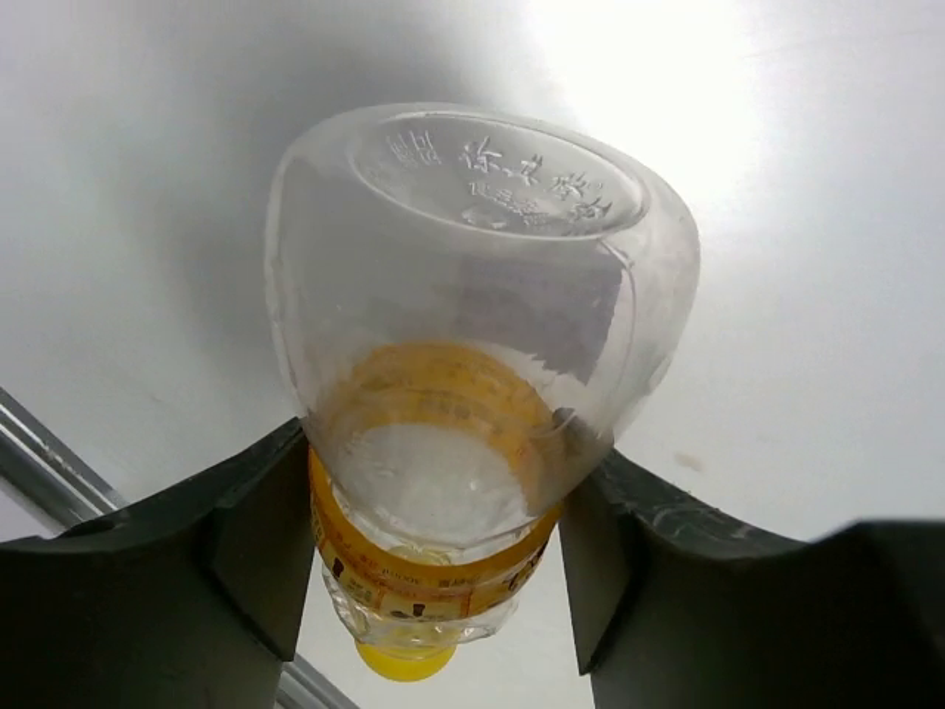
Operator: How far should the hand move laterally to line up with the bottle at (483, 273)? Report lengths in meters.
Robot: Right 0.012 metres.
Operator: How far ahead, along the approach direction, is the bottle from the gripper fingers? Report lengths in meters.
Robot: Roughly 0.059 metres.
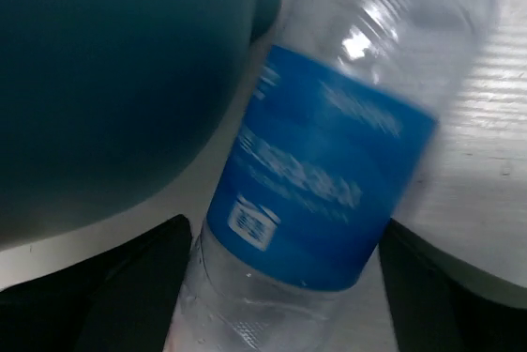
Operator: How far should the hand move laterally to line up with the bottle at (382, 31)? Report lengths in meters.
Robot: Right 0.032 metres.
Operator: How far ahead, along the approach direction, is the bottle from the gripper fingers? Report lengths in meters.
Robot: Roughly 0.030 metres.
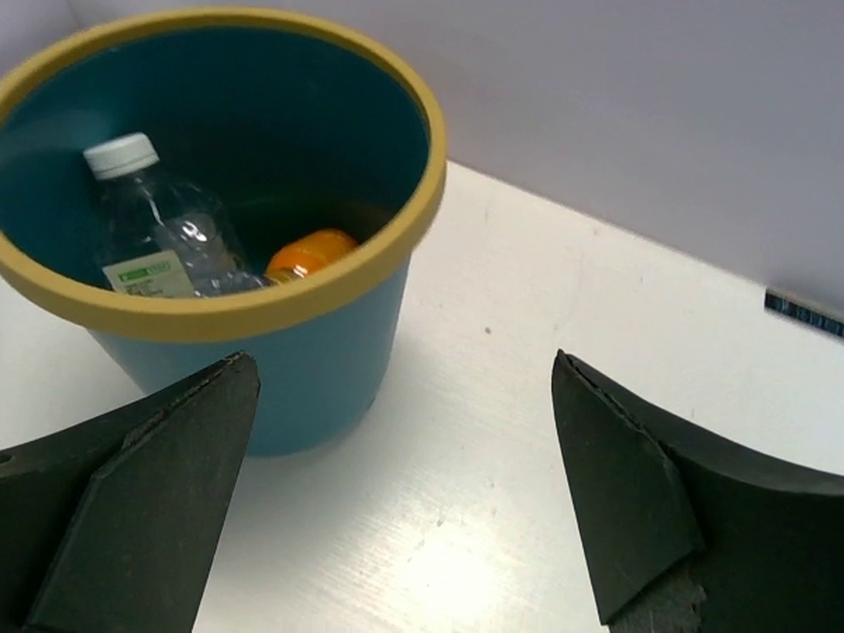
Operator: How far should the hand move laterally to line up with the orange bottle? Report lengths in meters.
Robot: Left 0.094 metres.
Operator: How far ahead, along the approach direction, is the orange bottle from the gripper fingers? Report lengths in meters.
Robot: Roughly 0.233 metres.
